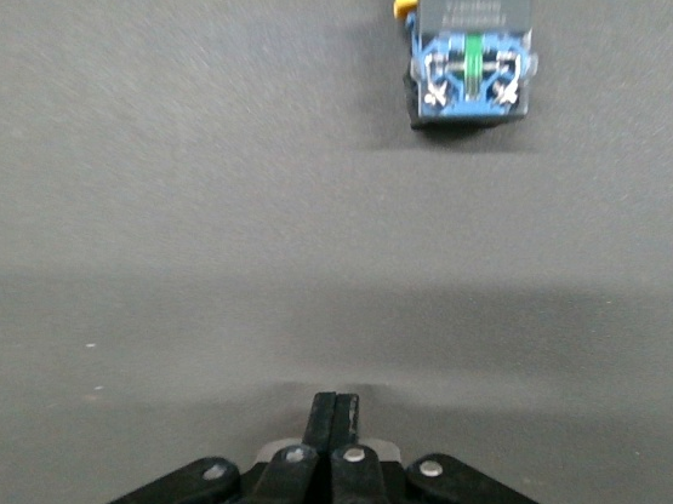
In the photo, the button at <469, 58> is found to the right of the gripper.
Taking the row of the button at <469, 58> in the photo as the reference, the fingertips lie below it.
